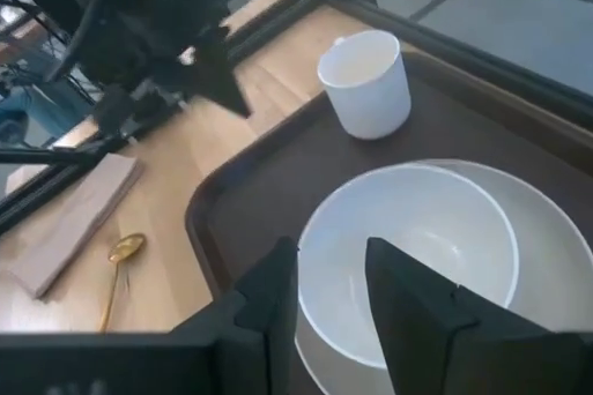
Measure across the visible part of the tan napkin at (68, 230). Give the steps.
Actual size ≈ 23.6 cm
Endpoints: (22, 285), (129, 158)
Apparent size = √((129 − 22)² + (285 − 158)²) = 166 px
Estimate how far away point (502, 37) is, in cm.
171.6
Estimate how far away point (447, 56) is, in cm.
44.5
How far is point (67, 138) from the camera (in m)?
0.771
